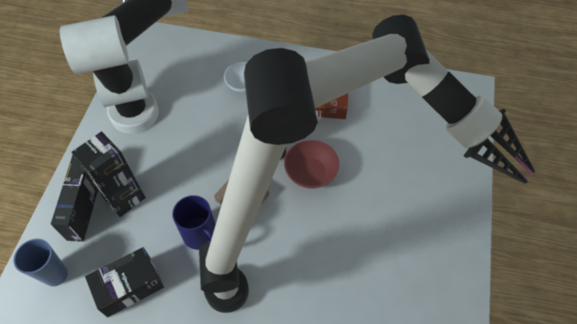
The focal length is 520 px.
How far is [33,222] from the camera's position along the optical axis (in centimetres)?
112.8

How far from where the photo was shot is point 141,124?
122.2 centimetres

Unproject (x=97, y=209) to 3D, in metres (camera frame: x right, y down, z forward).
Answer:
(-0.421, 0.106, 1.142)

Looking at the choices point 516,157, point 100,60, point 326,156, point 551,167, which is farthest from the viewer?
point 551,167

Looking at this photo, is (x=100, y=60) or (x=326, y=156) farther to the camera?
(x=326, y=156)

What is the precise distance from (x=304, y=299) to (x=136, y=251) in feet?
1.138

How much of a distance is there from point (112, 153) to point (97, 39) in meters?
0.211

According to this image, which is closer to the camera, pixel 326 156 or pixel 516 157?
pixel 516 157

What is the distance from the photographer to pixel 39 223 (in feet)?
3.696

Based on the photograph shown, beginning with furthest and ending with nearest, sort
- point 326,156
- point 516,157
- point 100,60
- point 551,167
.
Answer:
point 551,167 → point 326,156 → point 100,60 → point 516,157

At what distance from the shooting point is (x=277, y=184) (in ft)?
3.850

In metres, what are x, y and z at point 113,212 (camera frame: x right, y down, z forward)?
(-0.385, 0.110, 1.140)

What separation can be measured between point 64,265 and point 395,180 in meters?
0.730

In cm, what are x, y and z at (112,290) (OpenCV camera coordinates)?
(-33.4, 24.5, 98.5)

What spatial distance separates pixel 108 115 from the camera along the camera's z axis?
1233 mm

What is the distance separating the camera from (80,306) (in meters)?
1.034

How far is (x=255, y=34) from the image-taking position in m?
2.318

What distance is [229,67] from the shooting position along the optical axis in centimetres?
130.9

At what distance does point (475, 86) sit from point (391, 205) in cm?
41.9

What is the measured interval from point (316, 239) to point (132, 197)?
406 millimetres

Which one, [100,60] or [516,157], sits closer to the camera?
[516,157]

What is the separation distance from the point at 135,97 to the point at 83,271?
389 mm

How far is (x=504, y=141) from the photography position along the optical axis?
0.760m
